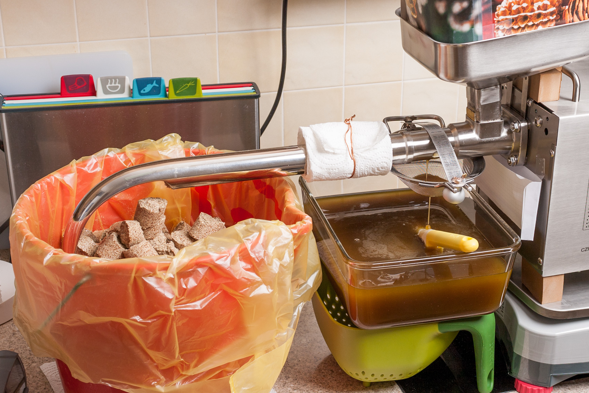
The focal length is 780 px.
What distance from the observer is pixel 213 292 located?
797 millimetres

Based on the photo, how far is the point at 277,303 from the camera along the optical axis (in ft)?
2.77

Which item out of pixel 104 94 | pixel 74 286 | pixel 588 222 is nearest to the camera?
pixel 74 286

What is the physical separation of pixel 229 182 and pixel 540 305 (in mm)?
442

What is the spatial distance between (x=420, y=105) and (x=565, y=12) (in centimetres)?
72

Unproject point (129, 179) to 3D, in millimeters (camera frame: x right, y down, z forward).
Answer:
(-179, -18, 877)

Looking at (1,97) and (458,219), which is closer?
(458,219)

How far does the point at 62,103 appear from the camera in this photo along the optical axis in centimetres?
126

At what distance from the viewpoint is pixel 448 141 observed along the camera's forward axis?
3.01 ft

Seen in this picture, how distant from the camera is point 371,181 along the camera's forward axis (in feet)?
3.65

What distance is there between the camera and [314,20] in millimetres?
1414

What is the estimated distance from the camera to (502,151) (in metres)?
0.96

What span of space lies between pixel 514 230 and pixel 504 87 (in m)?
0.19

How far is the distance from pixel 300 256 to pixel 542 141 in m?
0.32

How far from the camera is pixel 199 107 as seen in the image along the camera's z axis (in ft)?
4.23

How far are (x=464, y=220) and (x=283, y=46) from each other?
0.52 m

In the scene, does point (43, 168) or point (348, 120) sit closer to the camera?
point (348, 120)

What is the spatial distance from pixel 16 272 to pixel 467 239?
1.68 ft

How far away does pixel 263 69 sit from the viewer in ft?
4.69

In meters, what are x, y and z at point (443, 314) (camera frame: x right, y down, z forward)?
(0.18, 0.15, 0.95)

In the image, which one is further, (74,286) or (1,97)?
(1,97)

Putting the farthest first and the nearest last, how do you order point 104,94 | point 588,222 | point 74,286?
1. point 104,94
2. point 588,222
3. point 74,286

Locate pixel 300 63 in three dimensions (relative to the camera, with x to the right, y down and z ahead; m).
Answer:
(0.01, -0.24, 1.44)
